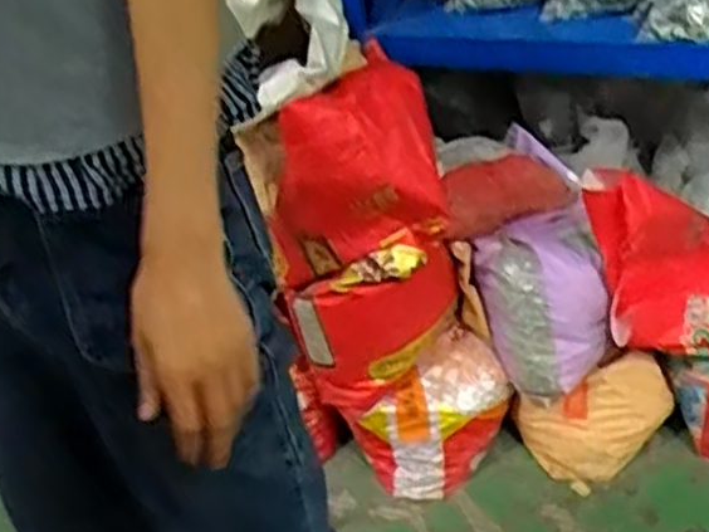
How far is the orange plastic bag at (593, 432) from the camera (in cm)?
149.1
